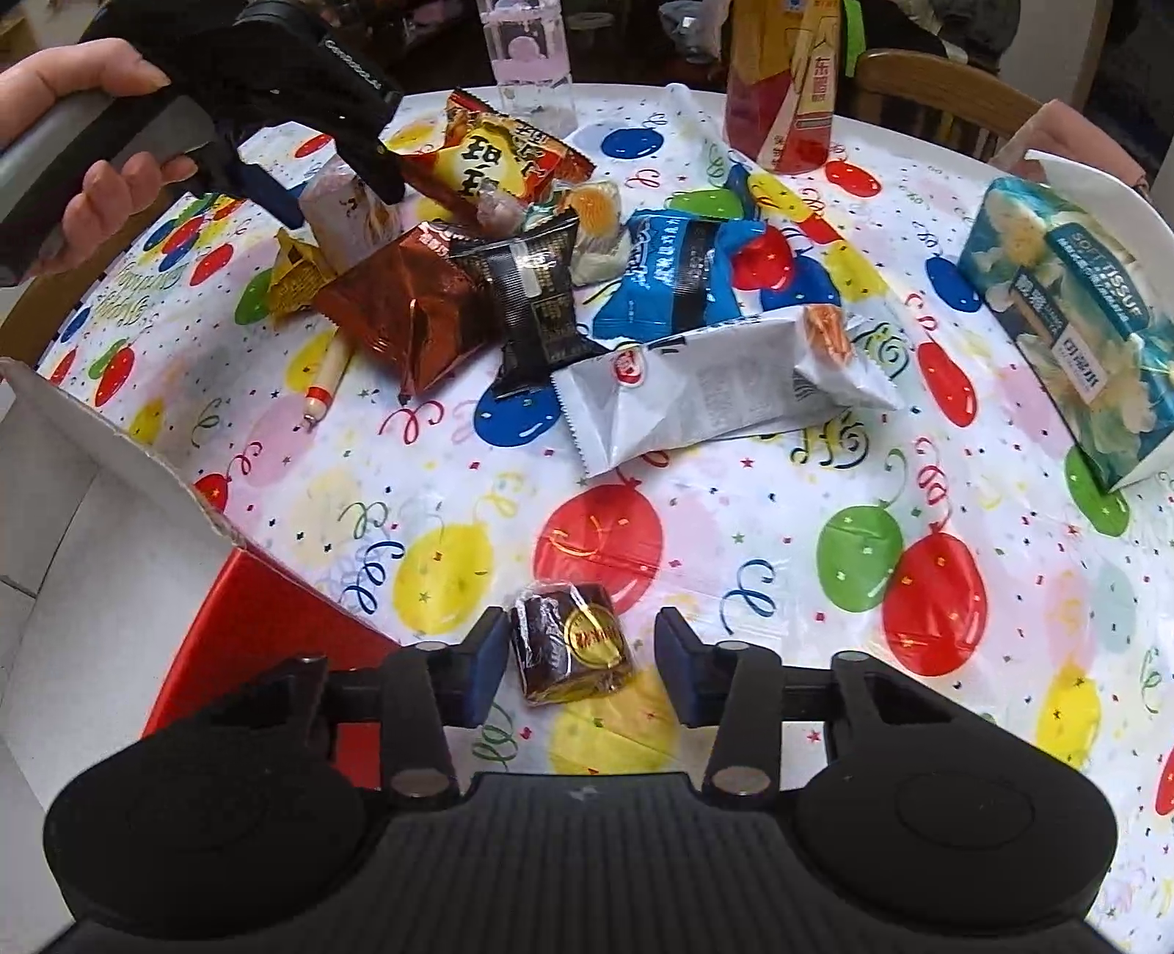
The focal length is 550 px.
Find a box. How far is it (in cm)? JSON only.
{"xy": [136, 607], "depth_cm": 20.2}
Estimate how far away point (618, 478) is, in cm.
20.8
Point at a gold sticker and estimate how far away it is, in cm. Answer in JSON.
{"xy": [588, 630], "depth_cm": 15.6}
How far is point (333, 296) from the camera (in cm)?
22.8
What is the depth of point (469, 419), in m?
0.230
